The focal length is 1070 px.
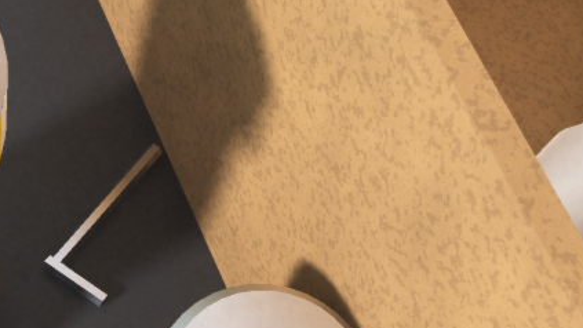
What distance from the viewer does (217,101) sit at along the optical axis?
1.373 ft

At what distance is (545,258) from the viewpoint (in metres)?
0.251

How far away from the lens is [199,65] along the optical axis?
42.6 cm

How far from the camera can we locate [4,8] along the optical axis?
50.9cm

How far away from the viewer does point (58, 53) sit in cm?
50.4

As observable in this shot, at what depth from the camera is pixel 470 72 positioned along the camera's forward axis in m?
0.271

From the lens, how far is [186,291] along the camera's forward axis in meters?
0.461

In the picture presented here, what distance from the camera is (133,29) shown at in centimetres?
48.9
